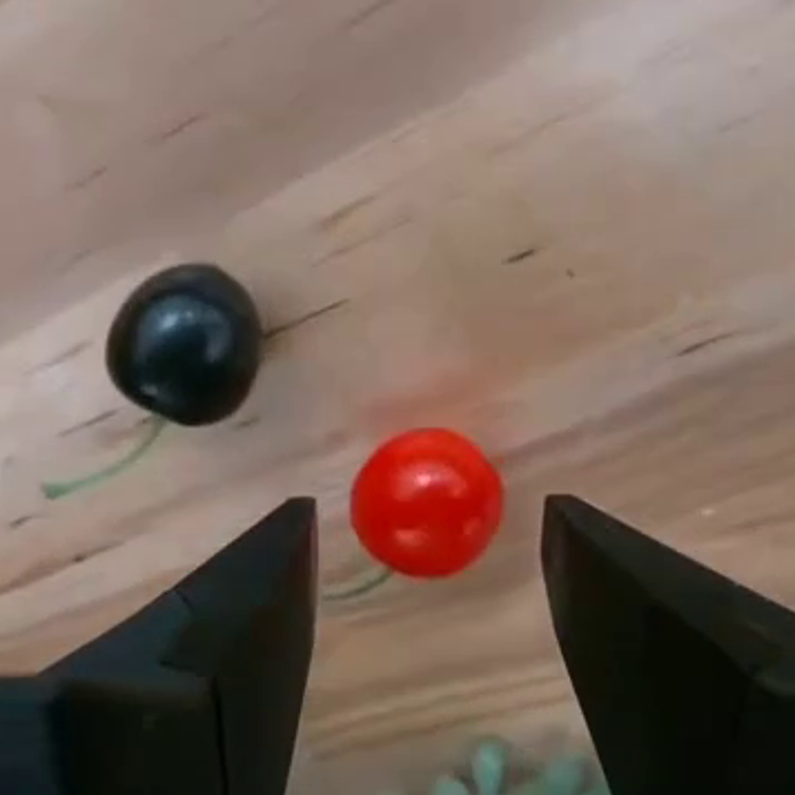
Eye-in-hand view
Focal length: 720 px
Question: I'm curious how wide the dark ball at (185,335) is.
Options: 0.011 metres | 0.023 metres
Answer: 0.023 metres

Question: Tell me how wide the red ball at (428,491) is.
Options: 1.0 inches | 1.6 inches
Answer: 1.0 inches

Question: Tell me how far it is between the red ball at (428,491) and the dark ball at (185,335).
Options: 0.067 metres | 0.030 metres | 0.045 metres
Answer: 0.045 metres

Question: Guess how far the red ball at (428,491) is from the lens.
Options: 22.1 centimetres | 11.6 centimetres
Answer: 11.6 centimetres

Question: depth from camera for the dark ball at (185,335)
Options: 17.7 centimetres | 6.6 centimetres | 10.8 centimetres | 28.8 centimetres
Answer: 10.8 centimetres

